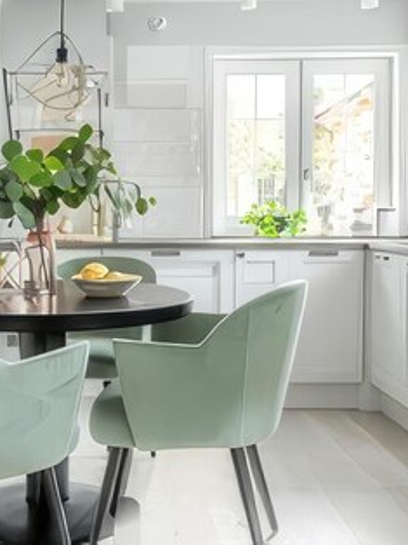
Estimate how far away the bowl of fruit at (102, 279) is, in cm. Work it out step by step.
Endpoints: (71, 277), (141, 280)
Actual size ≈ 21.9 cm
Size in pixels = √((141 − 71)² + (280 − 277)²) = 70 px
Focal length ≈ 780 px
Distance = focal length × actual size ÷ size in pixels = 780 × 21.9 ÷ 70 = 244.0 cm
